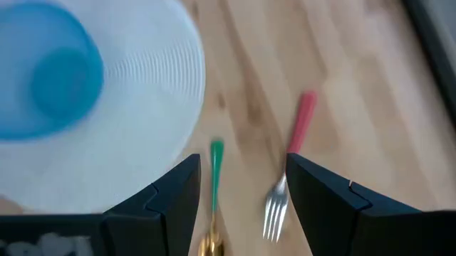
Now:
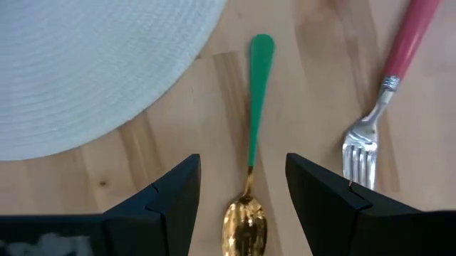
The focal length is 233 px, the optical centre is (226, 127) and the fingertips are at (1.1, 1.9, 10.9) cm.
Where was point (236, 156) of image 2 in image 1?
[205, 206]
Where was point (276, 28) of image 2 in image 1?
[224, 133]
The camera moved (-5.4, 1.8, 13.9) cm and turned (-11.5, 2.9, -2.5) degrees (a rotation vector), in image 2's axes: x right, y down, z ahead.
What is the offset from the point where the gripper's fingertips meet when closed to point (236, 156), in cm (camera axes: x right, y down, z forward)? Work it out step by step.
Same point in image 1: (205, 206)
Lens distortion: small
Without the rotation = (205, 206) rotated by (11.5, -2.9, 2.5) degrees = (192, 156)
Shift in x = 192 - 236 = -44 px
Pixels from centre = 192 - 226 = -34 px
Depth = (focal length * move right - pixels from centre * move ahead) / shift = (233 * (-5.4) - (-34) * 13.9) / (-44) = (-1258.2 - (-472.6)) / (-44) = -785.6 / (-44) = 17.9 cm
Right of the camera = (x - centre x) * depth / focal length = (236 - 226) * 17.9 / 233 = 0.8 cm
Down from the camera = (y - centre y) * depth / focal length = (156 - 127) * 17.9 / 233 = 2.2 cm
From the fingertips = (right, down, depth) - fingertips = (0.8, 2.2, 17.9) - (1.1, 1.9, 10.9) = (-0.3, 0.3, 7.0) cm
Between the fingers? no
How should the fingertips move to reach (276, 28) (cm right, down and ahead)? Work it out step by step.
Same point in image 1: (224, 133)
Lens distortion: small
Without the rotation = (224, 133) rotated by (11.5, -2.9, 2.5) degrees = (213, 85)
Shift in x = 213 - 276 = -63 px
Pixels from centre = 213 - 226 = -13 px
Depth = (focal length * move right - pixels from centre * move ahead) / shift = (233 * (-5.4) - (-13) * 13.9) / (-63) = (-1258.2 - (-180.7)) / (-63) = -1077.5 / (-63) = 17.1 cm
Right of the camera = (x - centre x) * depth / focal length = (276 - 226) * 17.1 / 233 = 3.7 cm
Down from the camera = (y - centre y) * depth / focal length = (28 - 127) * 17.1 / 233 = -7.3 cm
From the fingertips = (right, down, depth) - fingertips = (3.7, -7.3, 17.1) - (1.1, 1.9, 10.9) = (2.6, -9.2, 6.2) cm
Between the fingers? no
